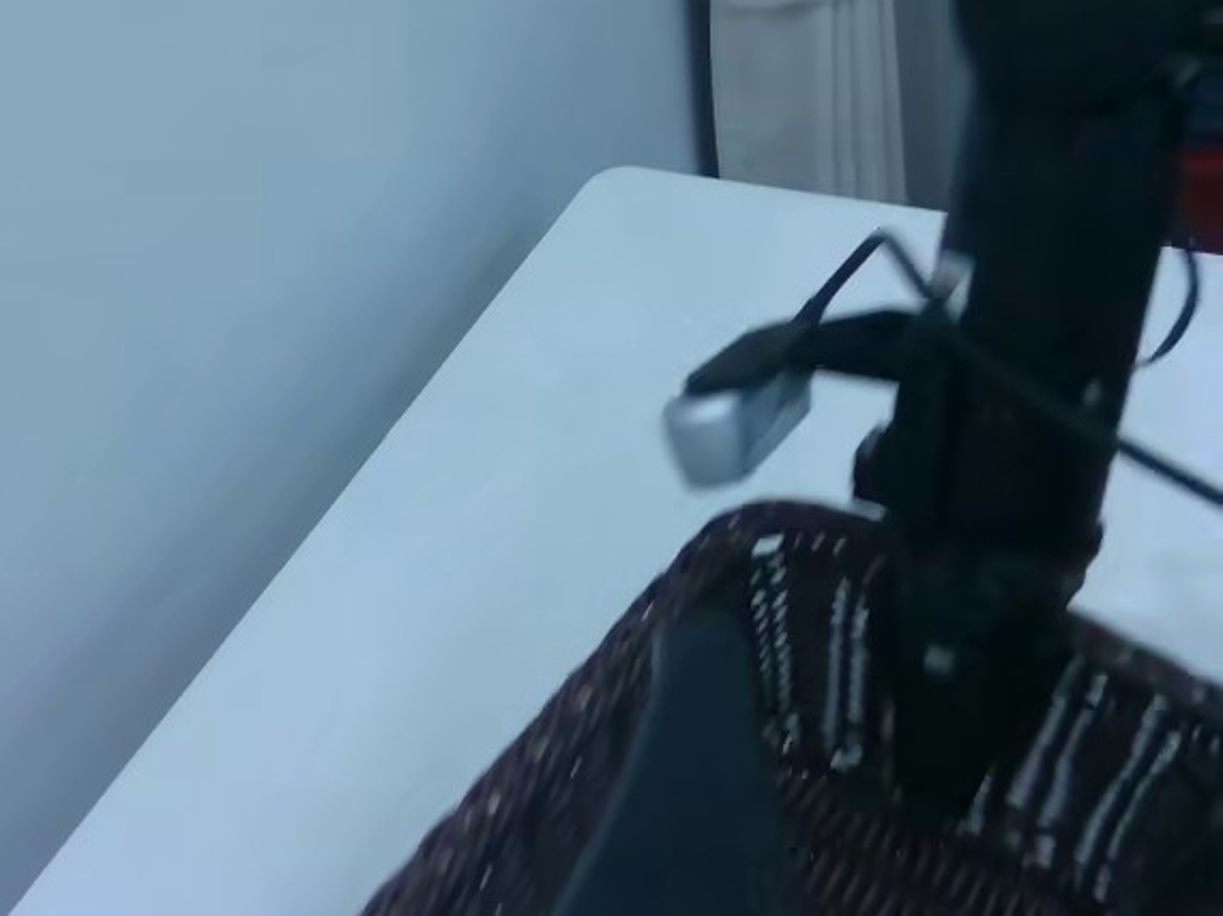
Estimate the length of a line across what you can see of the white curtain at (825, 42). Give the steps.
True size ≈ 18.9 cm
Edges: (711, 48), (896, 39)
Size in the image = √((896 - 711)² + (48 - 39)²) = 185 px
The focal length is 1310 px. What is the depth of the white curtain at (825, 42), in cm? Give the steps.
Depth = focal length × true size / size in the image = 1310 × 18.9 / 185 = 133.8 cm
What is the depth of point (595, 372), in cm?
84.5
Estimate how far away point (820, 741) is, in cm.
58.9
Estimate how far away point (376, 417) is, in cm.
97.1
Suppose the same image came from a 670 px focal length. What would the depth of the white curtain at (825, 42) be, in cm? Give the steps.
Depth = focal length × true size / size in the image = 670 × 18.9 / 185 = 68.4 cm
